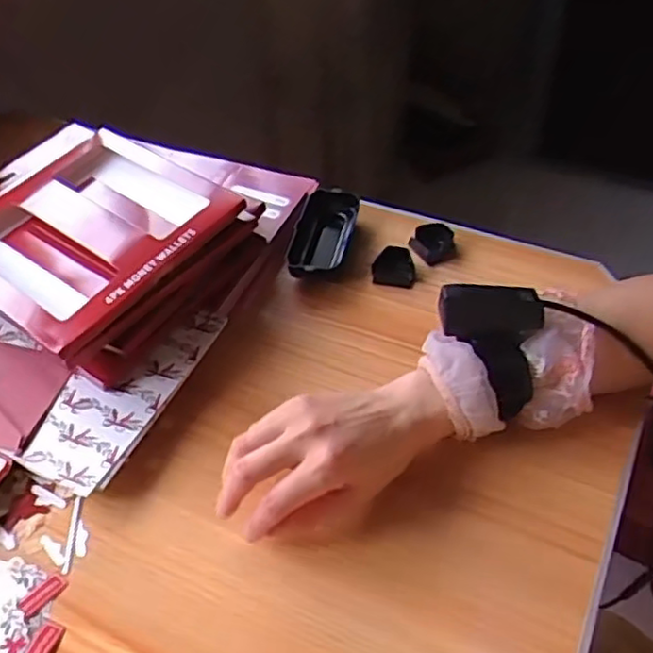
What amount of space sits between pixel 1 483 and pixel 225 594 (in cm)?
19.1

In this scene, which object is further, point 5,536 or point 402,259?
point 402,259

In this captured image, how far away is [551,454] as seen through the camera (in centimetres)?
49.6

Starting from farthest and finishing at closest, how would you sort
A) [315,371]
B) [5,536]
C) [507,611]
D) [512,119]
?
[512,119]
[315,371]
[5,536]
[507,611]

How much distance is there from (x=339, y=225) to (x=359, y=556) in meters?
0.358

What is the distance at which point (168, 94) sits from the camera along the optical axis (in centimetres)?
149.9

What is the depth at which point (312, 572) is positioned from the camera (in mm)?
450

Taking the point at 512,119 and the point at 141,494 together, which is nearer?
the point at 141,494

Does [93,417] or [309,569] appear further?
[93,417]

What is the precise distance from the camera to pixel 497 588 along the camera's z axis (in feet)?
1.427

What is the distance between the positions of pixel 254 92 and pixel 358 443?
1266mm

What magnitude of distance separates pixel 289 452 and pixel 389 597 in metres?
0.116

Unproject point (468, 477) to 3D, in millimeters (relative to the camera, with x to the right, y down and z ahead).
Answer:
(103, 109, 487)

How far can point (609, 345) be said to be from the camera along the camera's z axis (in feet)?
1.594

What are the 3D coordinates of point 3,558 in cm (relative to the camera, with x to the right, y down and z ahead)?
(-22.6, 16.2, 47.1)

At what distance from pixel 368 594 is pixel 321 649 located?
1.76 inches

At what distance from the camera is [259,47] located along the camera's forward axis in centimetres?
135.1

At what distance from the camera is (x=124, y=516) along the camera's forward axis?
1.596 ft

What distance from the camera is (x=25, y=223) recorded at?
0.565 metres

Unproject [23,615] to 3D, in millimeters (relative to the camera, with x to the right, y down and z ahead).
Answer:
(-200, 191, 443)

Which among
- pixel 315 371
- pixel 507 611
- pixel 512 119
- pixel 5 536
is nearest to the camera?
pixel 507 611

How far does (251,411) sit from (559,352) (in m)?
0.241

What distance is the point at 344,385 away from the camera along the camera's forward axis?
0.556m
